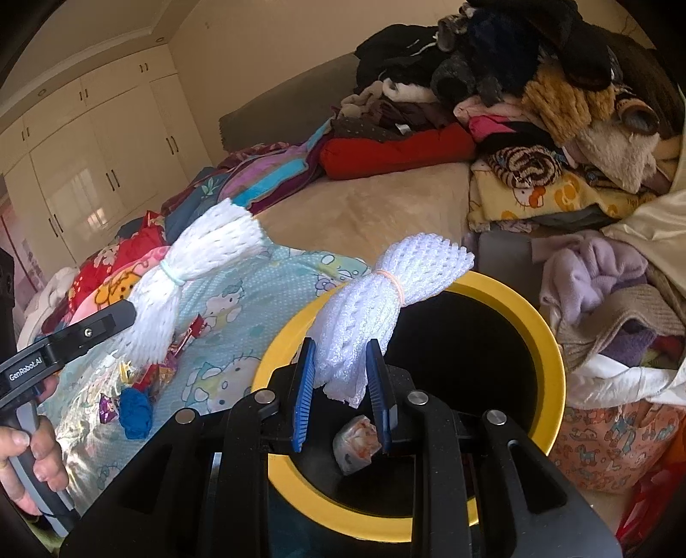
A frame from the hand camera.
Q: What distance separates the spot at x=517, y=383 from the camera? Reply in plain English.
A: In this image, the depth of the spot at x=517, y=383 is roughly 18.8 cm.
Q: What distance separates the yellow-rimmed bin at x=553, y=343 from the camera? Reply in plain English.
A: In this image, the depth of the yellow-rimmed bin at x=553, y=343 is roughly 15.7 cm.
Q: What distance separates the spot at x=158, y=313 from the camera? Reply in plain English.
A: In this image, the depth of the spot at x=158, y=313 is roughly 14.6 cm.
